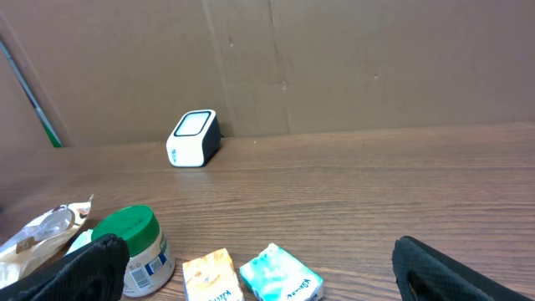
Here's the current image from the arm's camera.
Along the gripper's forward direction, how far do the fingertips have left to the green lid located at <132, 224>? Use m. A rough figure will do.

For the fingertips to be even with the green lid located at <132, 224>, the arm must advance 0.16 m.

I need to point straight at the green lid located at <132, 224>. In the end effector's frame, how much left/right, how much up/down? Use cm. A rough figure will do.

In the end effector's frame, pointing the fingers straight at the green lid located at <132, 224> calls for a shift of 15 cm to the left and 13 cm down.

